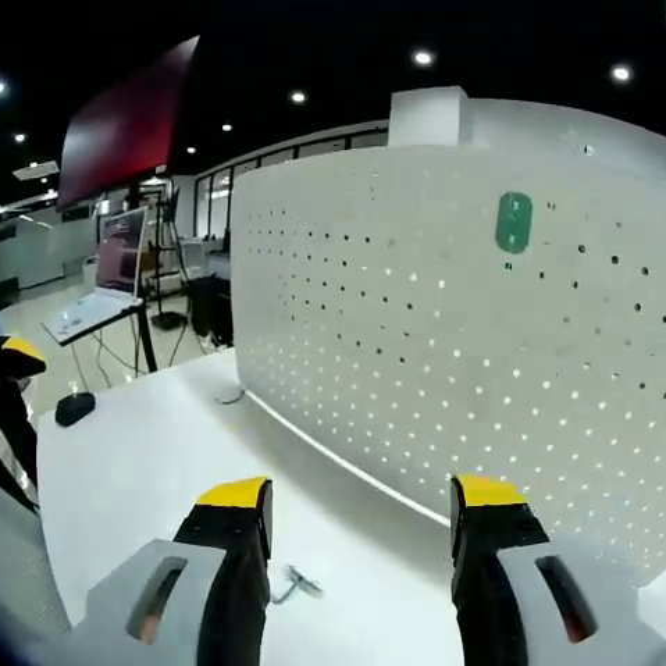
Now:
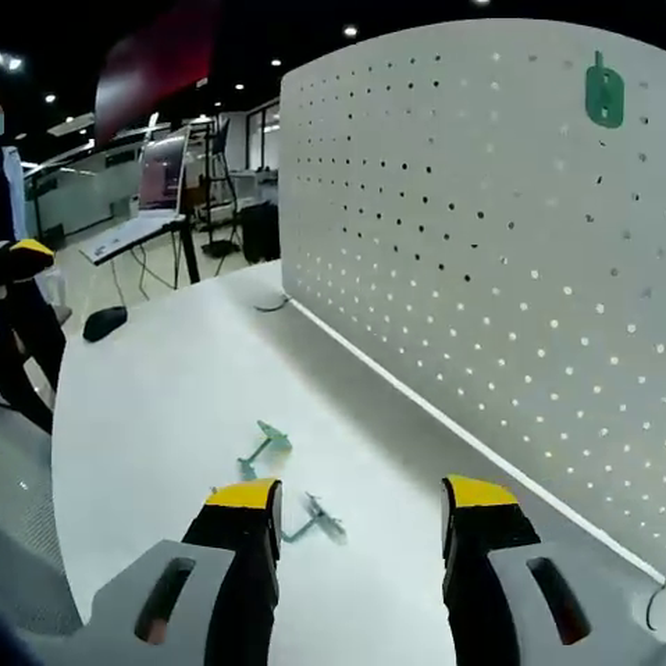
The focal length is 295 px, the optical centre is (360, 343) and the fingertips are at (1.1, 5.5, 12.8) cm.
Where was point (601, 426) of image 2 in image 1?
[558, 474]
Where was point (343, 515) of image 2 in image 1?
[319, 578]
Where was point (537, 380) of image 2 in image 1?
[496, 448]
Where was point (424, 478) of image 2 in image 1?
[390, 547]
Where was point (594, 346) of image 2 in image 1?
[544, 414]
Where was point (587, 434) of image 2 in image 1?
[547, 483]
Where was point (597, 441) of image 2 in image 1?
[557, 486]
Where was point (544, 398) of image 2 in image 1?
[504, 461]
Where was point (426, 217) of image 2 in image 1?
[372, 310]
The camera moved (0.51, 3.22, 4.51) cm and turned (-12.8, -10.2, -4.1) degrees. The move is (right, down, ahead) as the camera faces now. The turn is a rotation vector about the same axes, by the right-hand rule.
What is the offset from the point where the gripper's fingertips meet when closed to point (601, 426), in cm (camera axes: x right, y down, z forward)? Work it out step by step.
Match in image 1: (558, 474)
Lens distortion: too large to triangulate
Estimated depth ≈ 15.6 cm
Right of the camera ≈ 17.7 cm
Down from the camera ≈ 6.1 cm
Offset = (right, down, depth) - fingertips = (17.7, 6.1, 15.6) - (1.1, 5.5, 12.8) = (16.6, 0.6, 2.8) cm
Would closing now pinch that exact spot? no
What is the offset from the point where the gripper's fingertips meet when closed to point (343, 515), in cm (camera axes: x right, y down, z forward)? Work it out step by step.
Match in image 1: (319, 578)
Lens distortion: too large to triangulate
Estimated depth ≈ 20.6 cm
Right of the camera ≈ -1.4 cm
Down from the camera ≈ 13.7 cm
Offset = (right, down, depth) - fingertips = (-1.4, 13.7, 20.6) - (1.1, 5.5, 12.8) = (-2.5, 8.2, 7.8) cm
Would closing now pinch that exact spot? no
